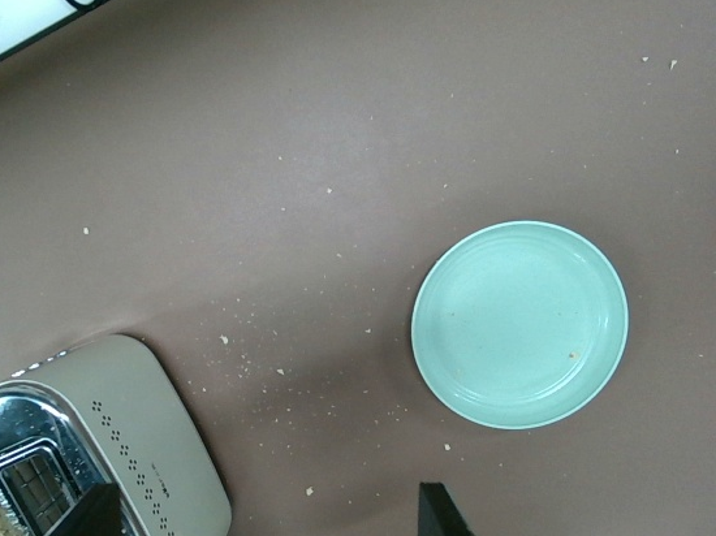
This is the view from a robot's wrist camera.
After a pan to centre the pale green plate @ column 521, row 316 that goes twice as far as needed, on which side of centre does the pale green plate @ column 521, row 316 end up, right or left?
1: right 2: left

2

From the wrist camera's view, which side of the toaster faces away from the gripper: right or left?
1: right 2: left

2

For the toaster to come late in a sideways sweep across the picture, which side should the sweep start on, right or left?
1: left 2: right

2

